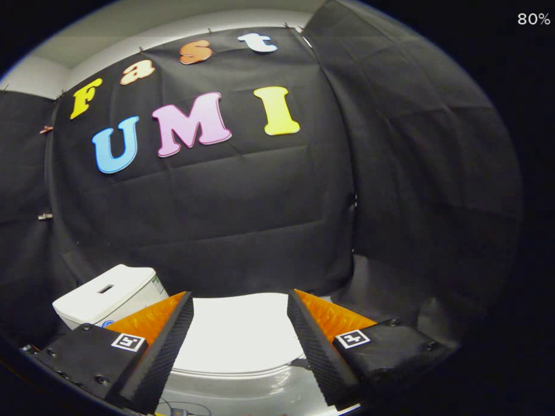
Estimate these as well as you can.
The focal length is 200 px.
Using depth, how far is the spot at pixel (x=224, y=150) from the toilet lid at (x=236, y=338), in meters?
0.791 m
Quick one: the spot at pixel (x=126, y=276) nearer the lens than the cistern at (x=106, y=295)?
no
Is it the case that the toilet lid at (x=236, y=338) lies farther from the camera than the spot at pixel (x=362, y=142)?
no
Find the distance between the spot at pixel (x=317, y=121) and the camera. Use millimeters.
843 mm
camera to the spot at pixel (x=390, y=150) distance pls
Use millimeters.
683 mm
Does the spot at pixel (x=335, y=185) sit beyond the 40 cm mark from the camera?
yes
